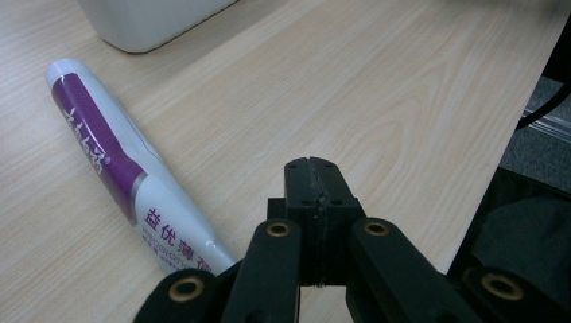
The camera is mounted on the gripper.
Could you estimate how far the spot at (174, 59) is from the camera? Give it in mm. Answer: 231mm
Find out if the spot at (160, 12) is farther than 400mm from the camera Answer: No
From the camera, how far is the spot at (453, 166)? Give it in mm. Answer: 175mm
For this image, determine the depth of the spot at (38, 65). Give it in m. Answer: 0.228m
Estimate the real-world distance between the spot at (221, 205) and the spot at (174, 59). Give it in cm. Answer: 13.7cm
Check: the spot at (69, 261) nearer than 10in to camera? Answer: Yes
